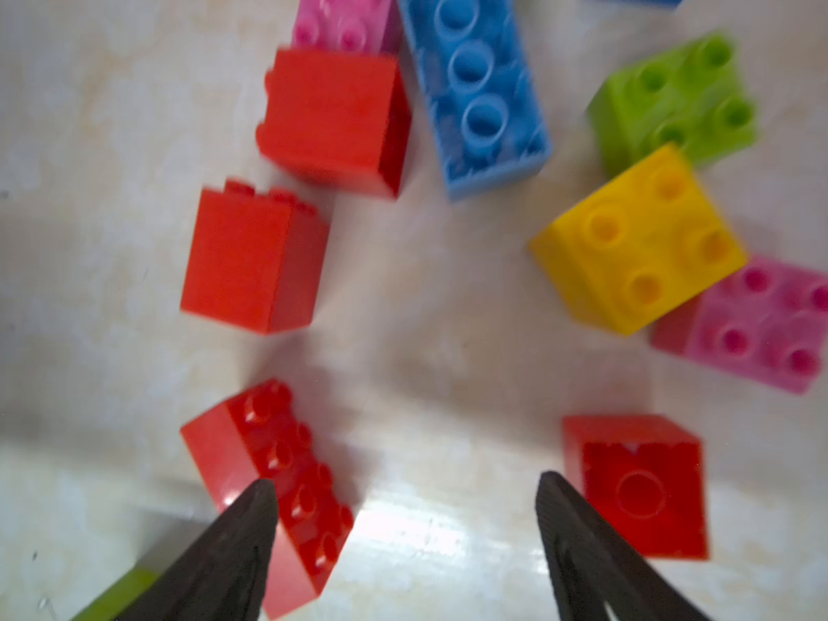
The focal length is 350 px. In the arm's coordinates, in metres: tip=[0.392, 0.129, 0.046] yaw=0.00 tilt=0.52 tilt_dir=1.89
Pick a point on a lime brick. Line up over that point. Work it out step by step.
Lime brick: at (679, 100)
Going straight down, the gripper lands at: (426, 445)
Gap right in the image ≈ 0.074 m
Gap up in the image ≈ 0.104 m
Image right, in the arm's axes = (cos(yaw), sin(yaw)) = (cos(0.00), sin(0.00)) = (1.000, 0.000)
Image up, in the arm's axes = (-sin(yaw), cos(yaw)) = (0.000, 1.000)
Move = gap right · image right + gap up · image up = 0.074 · (1.000, 0.000) + 0.104 · (0.000, 1.000) = (0.074, 0.104) m
Goal = tip + move = (0.392, 0.129) + (0.074, 0.104) = (0.466, 0.233) m
Length of the move = √(0.074² + 0.104²) = 0.128 m
Lined up already (within 0.02 m)? 0.128 ≥ 0.02, so no
